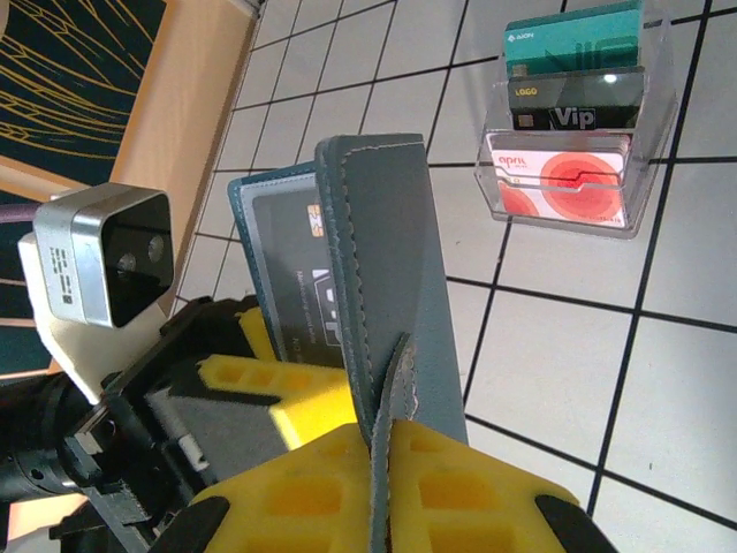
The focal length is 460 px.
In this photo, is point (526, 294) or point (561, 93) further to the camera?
point (526, 294)

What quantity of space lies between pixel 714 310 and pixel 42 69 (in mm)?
781

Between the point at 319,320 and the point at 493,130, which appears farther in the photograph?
the point at 493,130

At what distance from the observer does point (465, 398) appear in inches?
13.56

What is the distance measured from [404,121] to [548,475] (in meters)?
0.34

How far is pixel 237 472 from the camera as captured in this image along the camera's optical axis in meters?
0.16

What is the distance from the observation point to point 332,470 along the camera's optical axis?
0.07 metres

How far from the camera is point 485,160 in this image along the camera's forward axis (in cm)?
32.9

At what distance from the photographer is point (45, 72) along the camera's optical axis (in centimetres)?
60.4

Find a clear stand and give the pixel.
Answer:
(654, 115)

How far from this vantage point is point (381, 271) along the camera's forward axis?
9.8 cm

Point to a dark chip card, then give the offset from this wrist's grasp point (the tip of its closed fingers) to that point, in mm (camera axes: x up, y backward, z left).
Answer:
(288, 277), offset (36, -81, 32)

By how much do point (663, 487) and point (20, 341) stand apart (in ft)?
2.47

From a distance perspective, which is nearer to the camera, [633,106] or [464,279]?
[633,106]

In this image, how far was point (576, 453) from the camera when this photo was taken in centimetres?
28.7

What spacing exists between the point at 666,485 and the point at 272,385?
238mm

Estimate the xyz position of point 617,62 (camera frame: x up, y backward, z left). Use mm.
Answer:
(132, -272, -151)

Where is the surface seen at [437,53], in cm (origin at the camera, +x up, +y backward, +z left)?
(22.4, -44.4, -6.8)

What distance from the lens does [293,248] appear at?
0.554 ft
